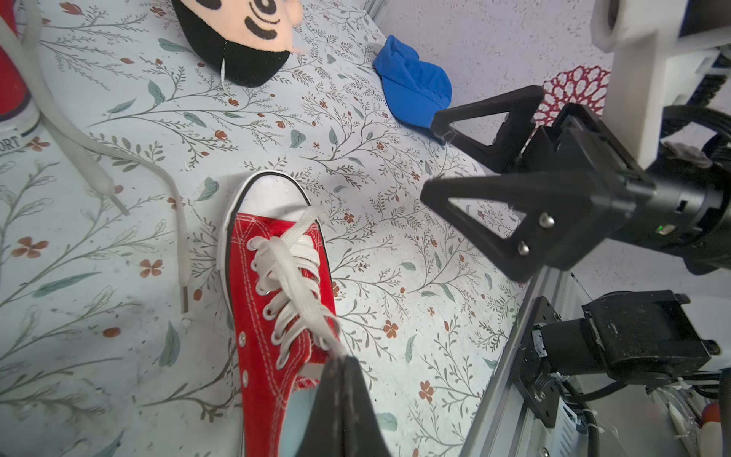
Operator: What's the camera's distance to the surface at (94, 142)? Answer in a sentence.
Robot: The surface at (94, 142) sits about 19.3 centimeters away.
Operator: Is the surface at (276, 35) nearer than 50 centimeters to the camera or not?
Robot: yes
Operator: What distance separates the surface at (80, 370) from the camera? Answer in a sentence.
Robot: It's 14.0 centimeters away.
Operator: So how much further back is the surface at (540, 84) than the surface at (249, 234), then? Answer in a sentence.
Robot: That's about 34.8 centimeters.
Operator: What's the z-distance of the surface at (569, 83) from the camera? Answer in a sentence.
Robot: It's about 50.7 centimeters away.
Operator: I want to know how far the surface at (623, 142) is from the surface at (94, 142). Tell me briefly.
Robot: Just about 35.2 centimeters.
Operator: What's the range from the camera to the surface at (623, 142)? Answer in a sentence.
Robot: I'd say 14.4 centimeters.
